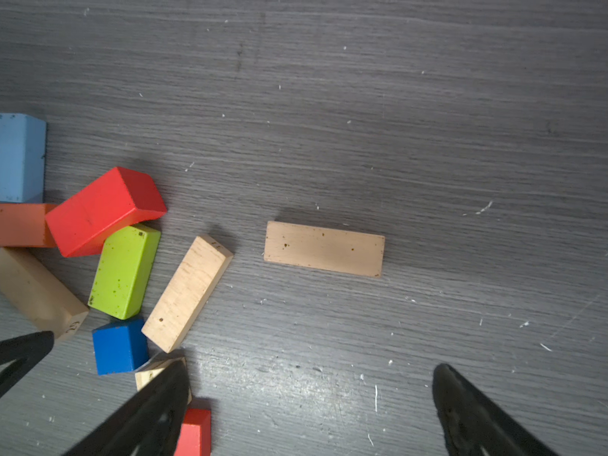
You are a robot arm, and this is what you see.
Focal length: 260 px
What's the distance to the lone tan plank @ column 323, row 249 from the camera position? Answer in centimetres. Round it.
approx. 16 centimeters
What's the distance from my viewpoint to the spot at pixel column 17, row 373? Answer in centimetres. Round it.
approx. 16 centimeters
Q: distance between the lone tan plank @ column 323, row 249 and the spot at pixel column 171, row 42? Answer in centimetres. Round it.
approx. 18 centimeters
Estimate depth: the spot at pixel column 570, row 141. Answer in centimetres. Round it.
approx. 15 centimeters
Let me know whether the spot at pixel column 270, row 233 is farther from the camera than 40 centimeters. Write 1 for yes and 0 for no.
0
Give the depth of the spot at pixel column 334, row 153 relative to the camera. Answer in centimetres. Round it.
approx. 17 centimeters
Could you estimate how far the spot at pixel column 171, row 42 is from the camera? Answer in centimetres. Round it.
approx. 19 centimeters
